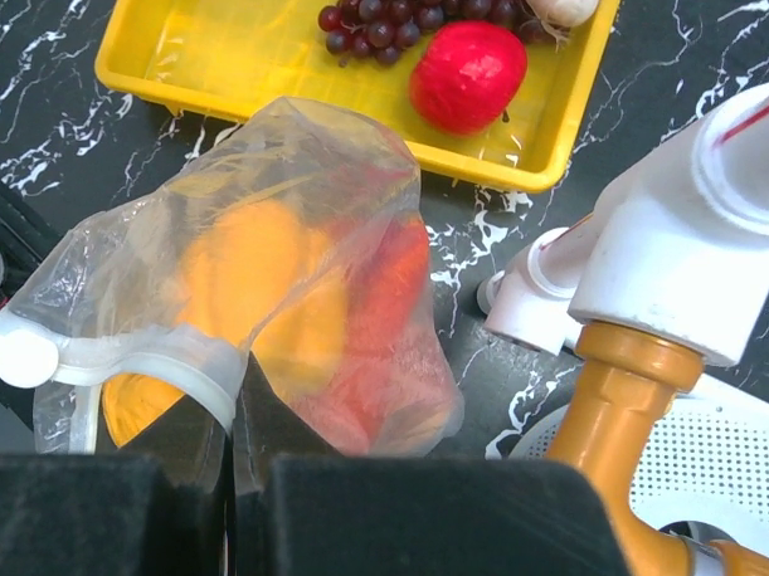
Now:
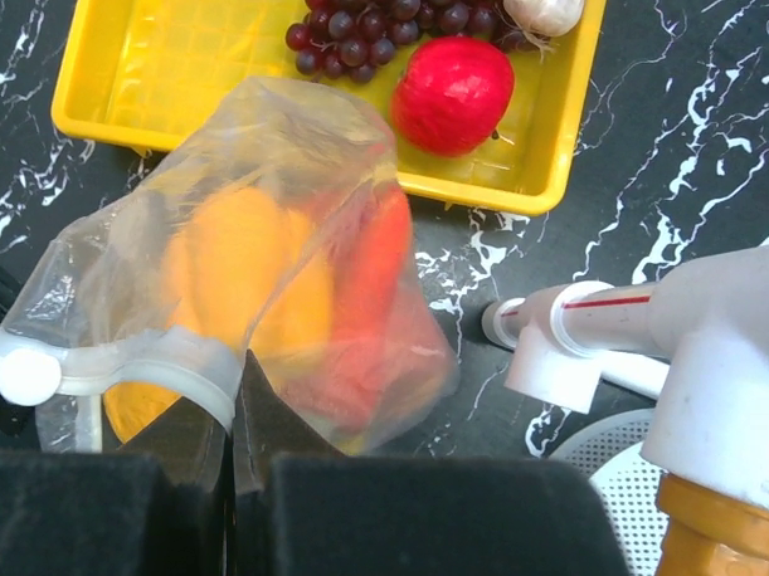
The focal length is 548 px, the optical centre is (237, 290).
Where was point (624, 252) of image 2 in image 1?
hidden
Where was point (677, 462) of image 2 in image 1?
[588, 300]
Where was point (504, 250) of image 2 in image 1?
[505, 230]
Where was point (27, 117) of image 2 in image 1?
[71, 73]
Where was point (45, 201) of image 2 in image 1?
[80, 152]
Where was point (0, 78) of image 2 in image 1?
[51, 36]
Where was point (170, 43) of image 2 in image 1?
[211, 15]
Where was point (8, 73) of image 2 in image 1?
[59, 32]
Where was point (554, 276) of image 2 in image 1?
hidden
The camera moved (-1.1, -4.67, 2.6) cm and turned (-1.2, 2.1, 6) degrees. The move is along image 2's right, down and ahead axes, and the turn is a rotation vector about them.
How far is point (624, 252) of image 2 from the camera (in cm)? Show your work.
Same point in image 1: hidden, so can't triangulate
Estimated depth ≈ 39.0 cm
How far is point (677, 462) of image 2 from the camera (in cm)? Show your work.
Same point in image 1: (588, 300)
Lens distortion: small
With the camera's turn undone = (588, 300) rotated by (1.2, -2.1, -6) degrees = (559, 254)
Shift in y = 254 - 462 = -208 px
Pixels from centre = 254 - 290 = -36 px
Depth = (focal length · move down - pixels from centre · move ahead) / shift = (548 · (-4.67) - (-36) · 2.6) / (-208) = (-2559.16 - (-93.6)) / (-208) = -2465.56 / (-208) = 11.9 cm
